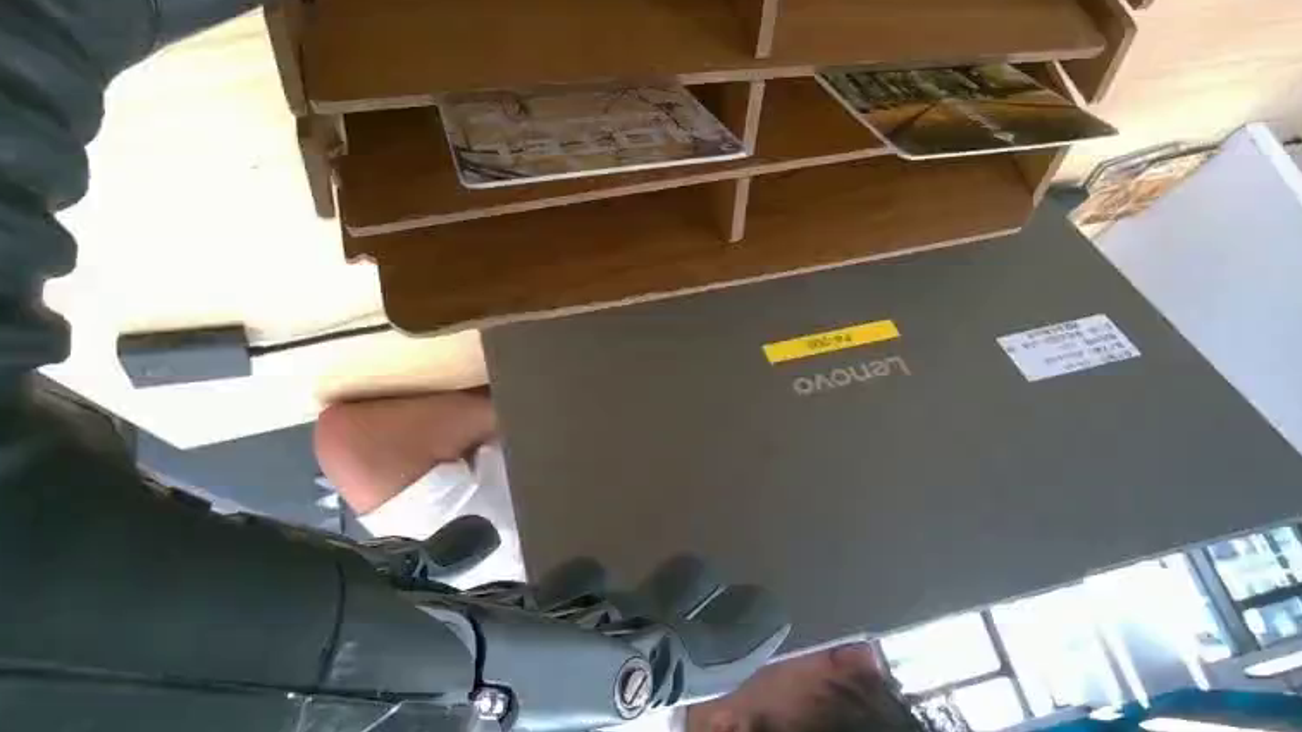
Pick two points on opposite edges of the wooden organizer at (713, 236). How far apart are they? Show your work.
Real span ≈ 20.6 cm
Edges: (307, 160), (1133, 20)
Span in the image = √((1133 − 307)² + (160 − 20)²) = 838 px
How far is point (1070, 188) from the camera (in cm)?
55.0
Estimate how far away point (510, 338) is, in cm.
41.5
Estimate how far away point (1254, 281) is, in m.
0.539
